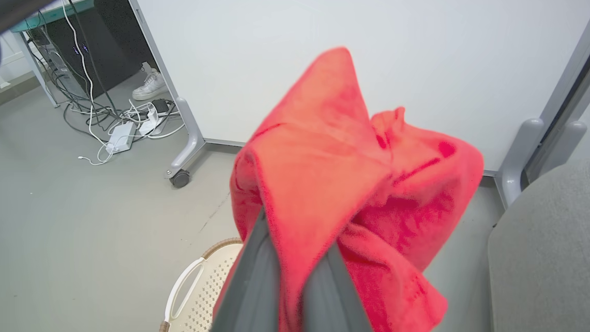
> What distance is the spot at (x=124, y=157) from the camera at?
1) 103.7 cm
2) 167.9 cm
1
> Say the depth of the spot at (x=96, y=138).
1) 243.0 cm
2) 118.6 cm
2
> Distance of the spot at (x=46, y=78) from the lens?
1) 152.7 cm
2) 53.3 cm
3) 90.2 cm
1
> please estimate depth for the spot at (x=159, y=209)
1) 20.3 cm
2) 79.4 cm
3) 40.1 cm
2
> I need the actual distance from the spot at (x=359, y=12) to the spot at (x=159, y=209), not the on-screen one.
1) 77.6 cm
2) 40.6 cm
1
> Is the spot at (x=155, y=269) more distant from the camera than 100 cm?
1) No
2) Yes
1
